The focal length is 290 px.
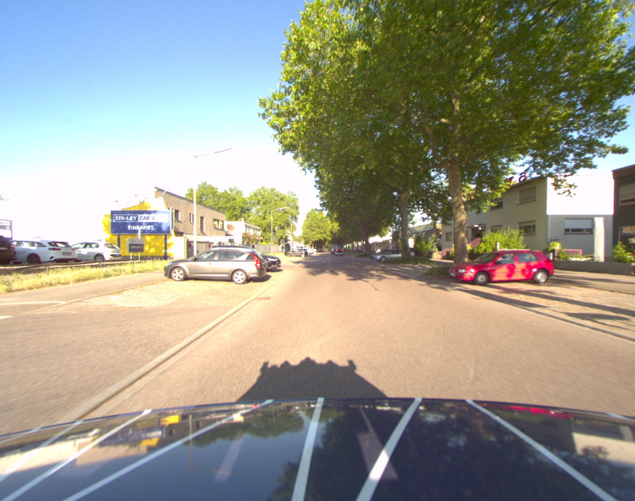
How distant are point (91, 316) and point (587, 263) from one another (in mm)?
22549

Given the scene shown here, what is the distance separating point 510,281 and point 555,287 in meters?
1.96

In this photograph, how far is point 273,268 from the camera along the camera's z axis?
17.8 m

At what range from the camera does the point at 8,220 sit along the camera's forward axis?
1102 inches

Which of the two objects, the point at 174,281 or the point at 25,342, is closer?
the point at 25,342

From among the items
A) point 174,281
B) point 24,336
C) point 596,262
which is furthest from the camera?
point 596,262

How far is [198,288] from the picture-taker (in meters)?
11.5

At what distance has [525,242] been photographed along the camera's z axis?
92.9 feet

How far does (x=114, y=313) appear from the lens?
24.4 feet

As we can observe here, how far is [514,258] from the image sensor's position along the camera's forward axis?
12272mm

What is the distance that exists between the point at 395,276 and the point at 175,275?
10953 millimetres

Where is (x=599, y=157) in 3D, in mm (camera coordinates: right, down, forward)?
(13692, -4513, 13855)

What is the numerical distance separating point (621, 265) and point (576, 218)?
14.2m

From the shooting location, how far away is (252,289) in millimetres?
11968

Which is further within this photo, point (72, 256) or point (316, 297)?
point (72, 256)

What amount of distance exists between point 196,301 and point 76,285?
19.0 ft

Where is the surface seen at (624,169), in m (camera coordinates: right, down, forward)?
(20.04, -5.30, 18.60)

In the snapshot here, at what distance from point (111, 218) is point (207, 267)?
2195 centimetres

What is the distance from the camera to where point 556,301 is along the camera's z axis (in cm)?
843

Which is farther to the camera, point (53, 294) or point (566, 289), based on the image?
point (566, 289)

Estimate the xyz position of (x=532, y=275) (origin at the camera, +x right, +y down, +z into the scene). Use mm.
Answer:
(9000, 1043, 11906)

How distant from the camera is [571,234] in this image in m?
25.3

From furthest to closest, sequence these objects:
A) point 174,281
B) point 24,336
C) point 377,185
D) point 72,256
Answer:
point 377,185 > point 72,256 > point 174,281 > point 24,336
